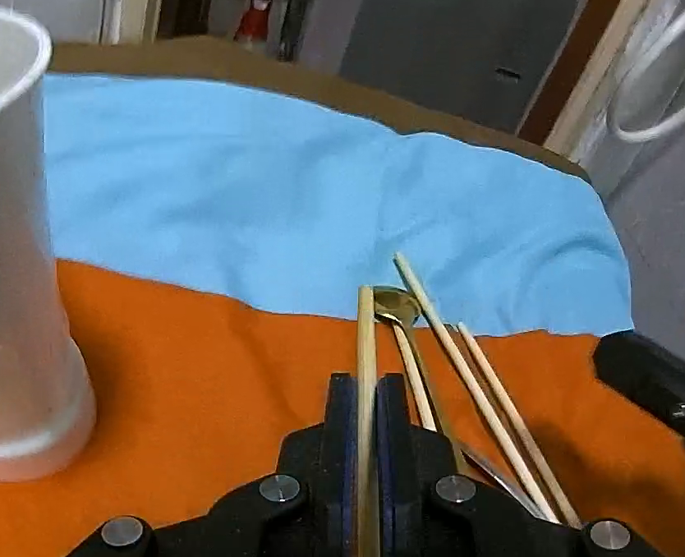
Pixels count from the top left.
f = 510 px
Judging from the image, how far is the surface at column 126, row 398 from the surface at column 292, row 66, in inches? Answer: 11.6 inches.
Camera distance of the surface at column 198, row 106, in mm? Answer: 272 millimetres.
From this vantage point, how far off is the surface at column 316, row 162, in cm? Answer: 28.0 centimetres.
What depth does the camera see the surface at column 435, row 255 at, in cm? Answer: 26.9 centimetres.
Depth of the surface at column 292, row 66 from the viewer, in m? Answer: 0.372 metres.
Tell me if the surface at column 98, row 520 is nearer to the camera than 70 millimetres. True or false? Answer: False.
